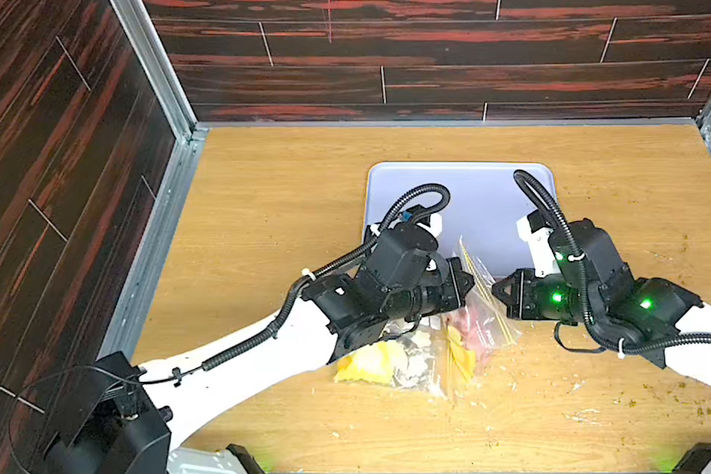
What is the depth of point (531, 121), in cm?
122.6
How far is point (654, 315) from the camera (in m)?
0.56
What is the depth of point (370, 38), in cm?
105.3
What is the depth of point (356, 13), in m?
0.99
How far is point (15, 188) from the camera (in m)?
0.75
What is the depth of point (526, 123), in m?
1.24
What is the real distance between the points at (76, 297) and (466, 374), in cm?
63.8
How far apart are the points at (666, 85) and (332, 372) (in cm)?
89.7
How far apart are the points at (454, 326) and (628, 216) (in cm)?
45.2
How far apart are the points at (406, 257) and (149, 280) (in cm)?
63.4
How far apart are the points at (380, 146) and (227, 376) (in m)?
0.76
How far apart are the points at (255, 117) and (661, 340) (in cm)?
98.1
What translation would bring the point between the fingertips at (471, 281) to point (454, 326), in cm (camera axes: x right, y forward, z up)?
-2.3, 4.1, -7.6
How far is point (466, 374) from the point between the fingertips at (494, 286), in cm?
16.5
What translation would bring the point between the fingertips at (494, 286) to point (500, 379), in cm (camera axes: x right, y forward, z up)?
1.7, 6.7, -16.1
